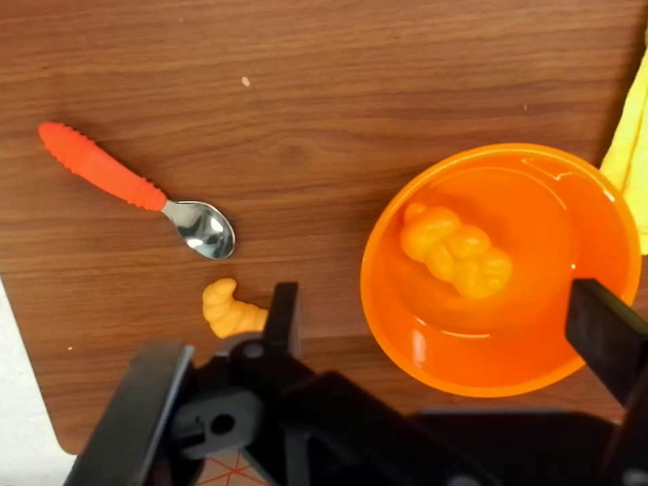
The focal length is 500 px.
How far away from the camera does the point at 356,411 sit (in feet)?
0.286

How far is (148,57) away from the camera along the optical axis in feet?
0.972

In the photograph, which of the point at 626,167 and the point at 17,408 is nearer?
the point at 626,167

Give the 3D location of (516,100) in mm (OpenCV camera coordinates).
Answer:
(115, -85, 291)

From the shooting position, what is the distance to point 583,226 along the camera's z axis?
30.5 centimetres

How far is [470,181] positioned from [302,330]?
6.07 inches

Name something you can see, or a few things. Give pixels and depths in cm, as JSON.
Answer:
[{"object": "bowl", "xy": [547, 250], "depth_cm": 32.0}, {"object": "bread", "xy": [457, 254], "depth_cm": 30.8}]

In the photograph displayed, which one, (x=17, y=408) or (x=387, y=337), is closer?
(x=387, y=337)

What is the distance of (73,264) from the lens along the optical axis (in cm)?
34.6

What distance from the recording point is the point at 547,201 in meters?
0.309

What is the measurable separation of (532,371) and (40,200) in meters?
0.335

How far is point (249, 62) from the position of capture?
0.293 metres

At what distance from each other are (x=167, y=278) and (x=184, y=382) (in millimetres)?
252

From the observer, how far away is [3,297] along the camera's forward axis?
1264mm

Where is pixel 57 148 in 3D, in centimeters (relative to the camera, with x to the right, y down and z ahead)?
(-15.9, -5.6, 30.5)

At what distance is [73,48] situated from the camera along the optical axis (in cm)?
29.7

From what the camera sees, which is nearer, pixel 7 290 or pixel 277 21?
pixel 277 21

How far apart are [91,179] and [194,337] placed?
0.127 m
